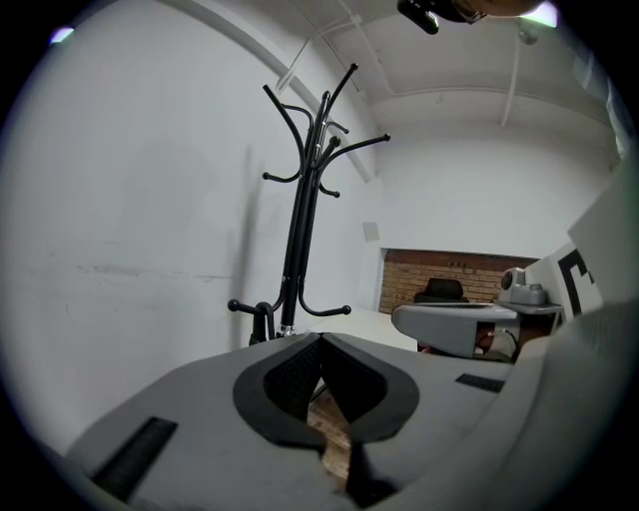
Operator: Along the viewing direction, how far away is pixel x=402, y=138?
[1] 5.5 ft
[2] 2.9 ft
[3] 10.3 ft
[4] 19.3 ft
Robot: [1] 5.5 ft
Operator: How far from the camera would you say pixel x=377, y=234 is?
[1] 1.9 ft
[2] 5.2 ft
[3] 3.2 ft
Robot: [2] 5.2 ft
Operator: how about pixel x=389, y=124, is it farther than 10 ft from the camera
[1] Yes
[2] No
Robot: [2] No
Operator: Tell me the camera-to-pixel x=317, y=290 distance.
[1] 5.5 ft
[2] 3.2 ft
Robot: [2] 3.2 ft
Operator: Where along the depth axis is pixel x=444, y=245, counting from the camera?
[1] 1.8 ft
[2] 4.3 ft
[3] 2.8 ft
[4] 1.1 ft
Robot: [2] 4.3 ft
